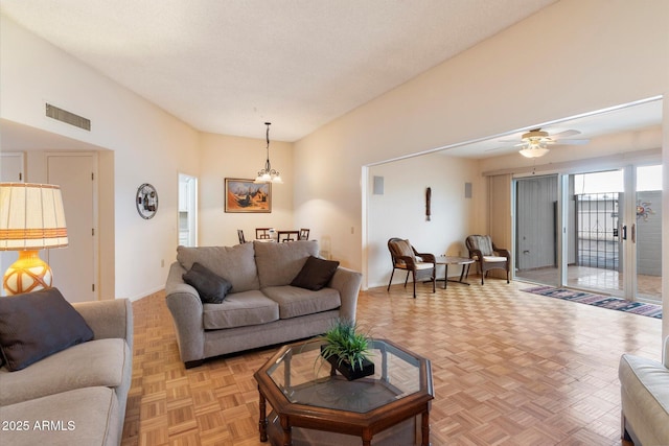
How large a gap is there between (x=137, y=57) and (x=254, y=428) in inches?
158

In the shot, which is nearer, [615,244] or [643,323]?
[643,323]

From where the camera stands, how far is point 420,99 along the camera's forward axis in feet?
13.2

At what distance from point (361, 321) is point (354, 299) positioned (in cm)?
73

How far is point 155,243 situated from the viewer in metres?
5.13

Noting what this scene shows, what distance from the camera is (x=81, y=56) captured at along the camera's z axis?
353cm

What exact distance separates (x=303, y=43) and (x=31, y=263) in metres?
3.02

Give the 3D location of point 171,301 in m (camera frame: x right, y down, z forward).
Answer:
(-1.32, 0.64, 2.49)

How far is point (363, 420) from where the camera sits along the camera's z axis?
1349 mm

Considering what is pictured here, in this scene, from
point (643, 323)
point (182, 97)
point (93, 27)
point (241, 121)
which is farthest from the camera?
point (241, 121)

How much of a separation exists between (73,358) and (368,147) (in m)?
4.41

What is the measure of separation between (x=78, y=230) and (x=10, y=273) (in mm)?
2520

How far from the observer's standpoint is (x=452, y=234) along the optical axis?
6695mm

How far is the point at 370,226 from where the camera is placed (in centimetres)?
556

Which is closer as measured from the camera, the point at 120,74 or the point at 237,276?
the point at 237,276

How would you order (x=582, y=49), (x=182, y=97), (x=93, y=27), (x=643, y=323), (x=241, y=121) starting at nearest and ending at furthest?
(x=582, y=49)
(x=93, y=27)
(x=643, y=323)
(x=182, y=97)
(x=241, y=121)

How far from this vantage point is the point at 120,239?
14.2ft

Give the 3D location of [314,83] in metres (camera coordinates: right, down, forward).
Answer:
(-0.28, -1.92, 4.21)

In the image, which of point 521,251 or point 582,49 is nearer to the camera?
point 582,49

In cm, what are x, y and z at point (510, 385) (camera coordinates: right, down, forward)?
(134, 124, 234)

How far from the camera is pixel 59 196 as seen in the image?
7.08ft

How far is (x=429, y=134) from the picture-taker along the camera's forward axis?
392 centimetres

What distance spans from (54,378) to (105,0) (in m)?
2.92
